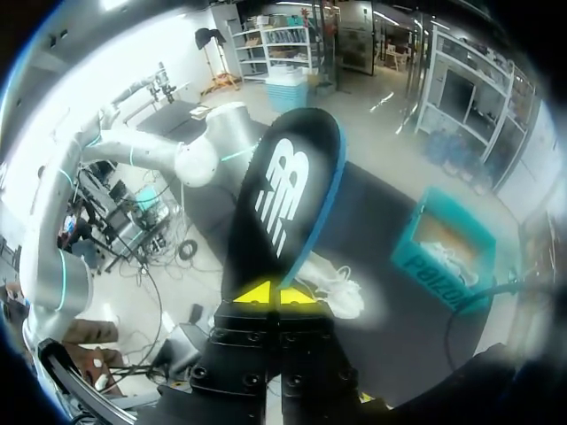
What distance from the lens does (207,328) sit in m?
1.047

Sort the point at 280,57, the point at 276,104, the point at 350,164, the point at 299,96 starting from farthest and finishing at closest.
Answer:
the point at 280,57 > the point at 276,104 > the point at 299,96 > the point at 350,164

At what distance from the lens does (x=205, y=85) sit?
3679 millimetres

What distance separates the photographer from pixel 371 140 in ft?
6.700

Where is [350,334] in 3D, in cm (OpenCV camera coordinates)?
(21.4, 35.5, 44.2)

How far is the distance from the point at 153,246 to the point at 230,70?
184.45 inches

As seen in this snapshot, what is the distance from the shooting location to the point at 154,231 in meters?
1.647

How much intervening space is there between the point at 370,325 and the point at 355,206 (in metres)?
0.433

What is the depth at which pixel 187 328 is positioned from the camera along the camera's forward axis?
0.916 metres

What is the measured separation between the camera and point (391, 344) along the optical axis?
1.282 feet

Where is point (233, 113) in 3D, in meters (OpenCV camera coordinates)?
(-0.093, -0.210, 0.343)

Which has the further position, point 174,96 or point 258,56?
point 258,56

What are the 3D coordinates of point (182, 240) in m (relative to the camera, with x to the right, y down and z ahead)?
(-0.906, 0.243, 1.595)

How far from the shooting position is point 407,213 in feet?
2.037

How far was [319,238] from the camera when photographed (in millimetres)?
630

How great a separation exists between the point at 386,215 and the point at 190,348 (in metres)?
1.218

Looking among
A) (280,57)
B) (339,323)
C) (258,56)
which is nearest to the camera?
(339,323)

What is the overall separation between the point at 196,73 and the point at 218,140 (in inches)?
185.85

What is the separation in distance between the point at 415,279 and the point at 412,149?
2196mm

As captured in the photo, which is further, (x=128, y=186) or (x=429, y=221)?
(x=128, y=186)

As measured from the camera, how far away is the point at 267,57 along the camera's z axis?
2972 millimetres

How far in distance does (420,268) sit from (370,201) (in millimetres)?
335

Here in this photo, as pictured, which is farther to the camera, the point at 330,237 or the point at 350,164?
the point at 350,164
